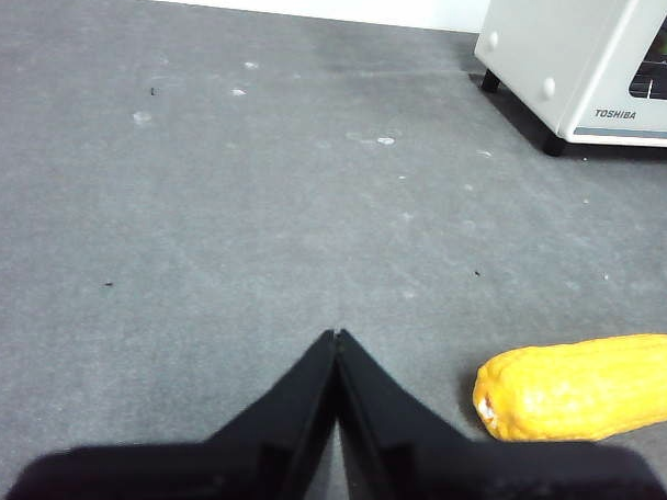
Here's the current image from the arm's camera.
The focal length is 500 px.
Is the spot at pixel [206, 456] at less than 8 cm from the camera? yes
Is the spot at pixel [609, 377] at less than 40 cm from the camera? yes
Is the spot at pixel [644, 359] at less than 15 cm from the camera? no
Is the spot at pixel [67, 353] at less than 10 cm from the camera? no
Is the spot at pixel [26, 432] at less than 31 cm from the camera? yes
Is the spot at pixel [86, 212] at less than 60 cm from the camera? yes
